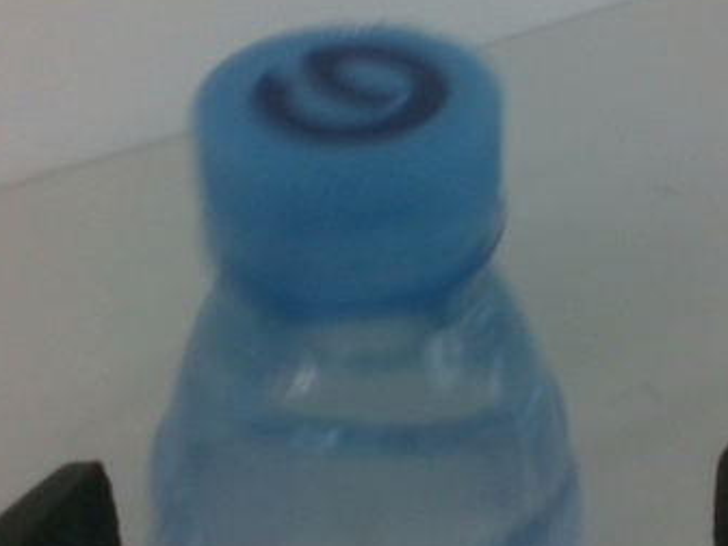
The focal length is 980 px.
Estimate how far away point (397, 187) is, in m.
0.390
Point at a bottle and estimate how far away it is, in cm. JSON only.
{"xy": [369, 536], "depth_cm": 25.9}
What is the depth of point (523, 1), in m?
0.495
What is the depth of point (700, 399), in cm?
29.2
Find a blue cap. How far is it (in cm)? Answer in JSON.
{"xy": [349, 113], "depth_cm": 43.3}
